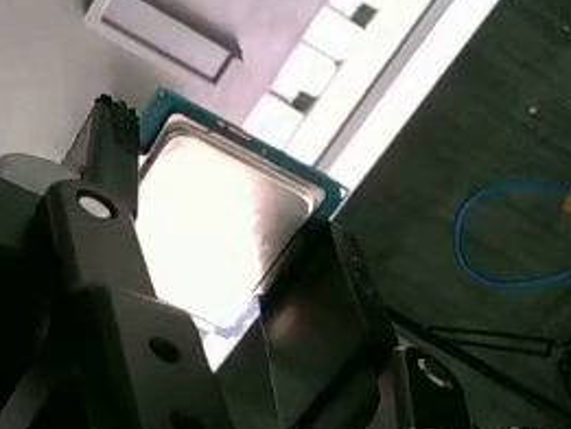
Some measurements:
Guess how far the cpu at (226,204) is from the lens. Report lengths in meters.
That's 0.15 meters.
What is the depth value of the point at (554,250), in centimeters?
About 144 centimeters.
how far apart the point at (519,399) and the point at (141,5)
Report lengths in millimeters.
approx 1349 millimeters
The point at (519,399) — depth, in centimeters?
Looks like 152 centimeters.
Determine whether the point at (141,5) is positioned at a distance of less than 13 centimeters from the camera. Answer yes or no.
no
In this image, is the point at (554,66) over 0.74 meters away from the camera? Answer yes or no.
yes
